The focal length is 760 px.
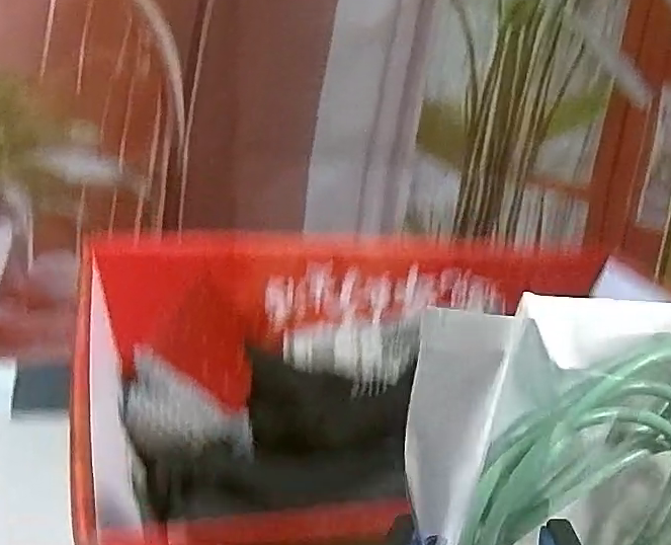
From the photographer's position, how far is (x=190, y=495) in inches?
10.39

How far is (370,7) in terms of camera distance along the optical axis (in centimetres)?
61.6

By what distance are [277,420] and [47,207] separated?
393 mm

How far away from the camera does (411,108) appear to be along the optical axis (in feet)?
2.158

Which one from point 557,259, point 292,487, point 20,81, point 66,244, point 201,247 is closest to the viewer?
point 292,487

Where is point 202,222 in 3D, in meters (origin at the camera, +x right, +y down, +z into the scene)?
(-0.115, -0.044, 0.651)

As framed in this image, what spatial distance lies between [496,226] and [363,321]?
34.5 cm

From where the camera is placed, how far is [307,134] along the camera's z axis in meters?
0.646

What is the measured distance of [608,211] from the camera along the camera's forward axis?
73.4 centimetres

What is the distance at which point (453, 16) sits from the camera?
24.96 inches

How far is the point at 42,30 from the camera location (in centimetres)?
55.5

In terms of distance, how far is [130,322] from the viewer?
36.9cm

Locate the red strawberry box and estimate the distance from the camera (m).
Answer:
(289, 532), 0.170 m

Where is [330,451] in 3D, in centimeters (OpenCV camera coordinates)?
(-0.3, 7.1, 30.0)

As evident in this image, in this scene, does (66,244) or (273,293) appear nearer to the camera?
(273,293)

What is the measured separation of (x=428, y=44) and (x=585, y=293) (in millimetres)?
298

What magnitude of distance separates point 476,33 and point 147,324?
420 mm

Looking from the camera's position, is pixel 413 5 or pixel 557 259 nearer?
pixel 557 259

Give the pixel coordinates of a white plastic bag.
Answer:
(623, 400)
